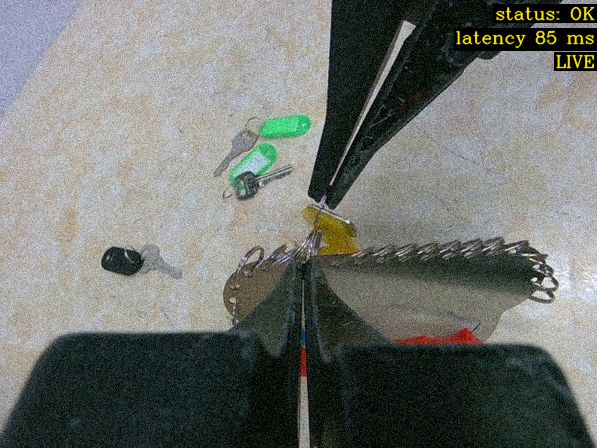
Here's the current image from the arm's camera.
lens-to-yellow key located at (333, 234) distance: 17.1 centimeters
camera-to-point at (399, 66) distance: 9.9 centimeters
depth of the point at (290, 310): 9.4 centimeters
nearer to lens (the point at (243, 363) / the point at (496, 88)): The point at (243, 363)
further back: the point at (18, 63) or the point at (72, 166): The point at (18, 63)
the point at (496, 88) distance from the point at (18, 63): 63.2 centimeters
